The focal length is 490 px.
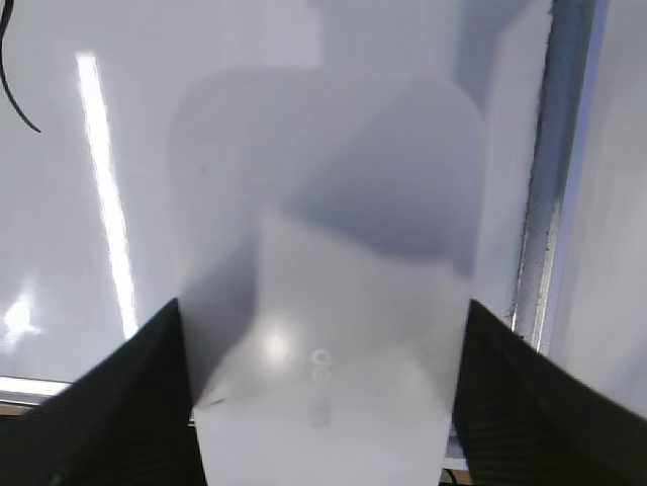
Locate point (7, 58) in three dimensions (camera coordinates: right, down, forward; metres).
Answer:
(-0.155, -0.081, 0.243)

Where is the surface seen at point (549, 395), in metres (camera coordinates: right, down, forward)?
(0.035, 0.027, 0.078)

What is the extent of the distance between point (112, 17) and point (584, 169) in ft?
0.73

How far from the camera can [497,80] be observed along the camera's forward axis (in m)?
0.20

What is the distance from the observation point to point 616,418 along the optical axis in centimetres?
7.1

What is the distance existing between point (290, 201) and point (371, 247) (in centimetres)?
1.9

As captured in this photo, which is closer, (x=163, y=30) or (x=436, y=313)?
(x=436, y=313)

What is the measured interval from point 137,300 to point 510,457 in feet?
0.78

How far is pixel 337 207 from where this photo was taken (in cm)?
9.7

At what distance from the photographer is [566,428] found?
70mm

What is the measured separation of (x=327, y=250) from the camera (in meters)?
0.10

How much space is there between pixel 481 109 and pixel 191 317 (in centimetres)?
15.4

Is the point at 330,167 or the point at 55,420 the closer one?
the point at 55,420

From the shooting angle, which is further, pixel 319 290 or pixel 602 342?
pixel 602 342

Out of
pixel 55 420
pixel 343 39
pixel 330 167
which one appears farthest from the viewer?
pixel 343 39

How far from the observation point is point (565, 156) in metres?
0.21

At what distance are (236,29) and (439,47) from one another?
3.46 inches

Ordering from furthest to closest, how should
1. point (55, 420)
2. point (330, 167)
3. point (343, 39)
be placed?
point (343, 39) → point (330, 167) → point (55, 420)

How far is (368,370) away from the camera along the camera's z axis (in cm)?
10.9

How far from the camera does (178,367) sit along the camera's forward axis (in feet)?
0.34

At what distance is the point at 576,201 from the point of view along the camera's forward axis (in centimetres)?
22.4

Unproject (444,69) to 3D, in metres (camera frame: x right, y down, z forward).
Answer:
(0.049, -0.064, 0.206)

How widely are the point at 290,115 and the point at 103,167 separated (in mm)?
194
